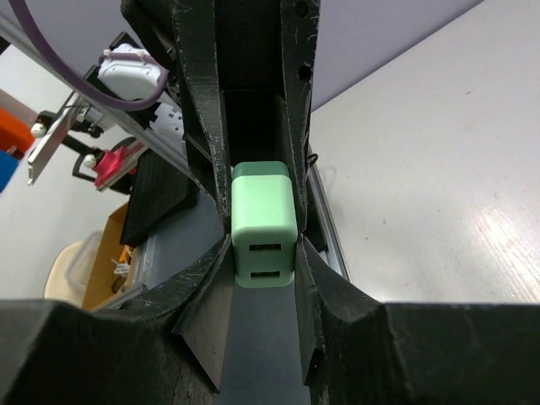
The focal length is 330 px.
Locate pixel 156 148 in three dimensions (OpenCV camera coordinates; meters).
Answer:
(-0.288, -0.127, 0.792)

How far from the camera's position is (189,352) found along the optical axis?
0.069 meters

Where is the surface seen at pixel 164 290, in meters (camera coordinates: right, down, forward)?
(-0.029, 0.023, 0.085)

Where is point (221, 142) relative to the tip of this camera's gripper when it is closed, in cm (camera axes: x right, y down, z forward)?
(-2.1, -4.6, 0.8)

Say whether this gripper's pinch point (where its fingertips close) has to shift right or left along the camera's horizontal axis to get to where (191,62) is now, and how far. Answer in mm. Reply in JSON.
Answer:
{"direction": "left", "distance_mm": 36}

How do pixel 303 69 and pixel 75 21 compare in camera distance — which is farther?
pixel 75 21

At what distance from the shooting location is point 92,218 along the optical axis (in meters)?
1.582

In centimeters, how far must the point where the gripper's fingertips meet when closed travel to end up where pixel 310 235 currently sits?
47.5

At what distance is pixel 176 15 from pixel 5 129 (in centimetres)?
272.8

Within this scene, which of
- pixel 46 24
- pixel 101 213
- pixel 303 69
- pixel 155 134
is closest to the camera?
pixel 303 69

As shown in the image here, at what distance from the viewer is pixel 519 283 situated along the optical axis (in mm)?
397

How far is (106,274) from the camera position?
1.266 meters

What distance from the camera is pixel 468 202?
0.485 meters

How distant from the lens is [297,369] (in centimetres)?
49.9

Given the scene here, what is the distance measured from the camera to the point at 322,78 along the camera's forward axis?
0.782m

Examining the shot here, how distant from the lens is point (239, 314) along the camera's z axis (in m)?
0.623

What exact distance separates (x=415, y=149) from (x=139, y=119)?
46.7cm

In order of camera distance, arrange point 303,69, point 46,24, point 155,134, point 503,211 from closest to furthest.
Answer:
point 303,69 < point 503,211 < point 46,24 < point 155,134

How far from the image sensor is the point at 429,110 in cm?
62.2

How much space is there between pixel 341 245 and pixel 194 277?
1.658 feet

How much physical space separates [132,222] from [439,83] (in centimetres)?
90.1

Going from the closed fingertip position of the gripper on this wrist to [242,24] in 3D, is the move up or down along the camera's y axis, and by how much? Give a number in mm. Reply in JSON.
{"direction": "up", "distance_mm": 108}

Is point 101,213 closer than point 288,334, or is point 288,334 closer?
point 288,334

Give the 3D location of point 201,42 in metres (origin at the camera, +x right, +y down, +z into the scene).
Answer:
(-0.036, -0.076, 0.159)

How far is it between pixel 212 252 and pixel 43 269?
1775 mm

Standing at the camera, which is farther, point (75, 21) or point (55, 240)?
point (55, 240)

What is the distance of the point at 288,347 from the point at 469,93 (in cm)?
54.1
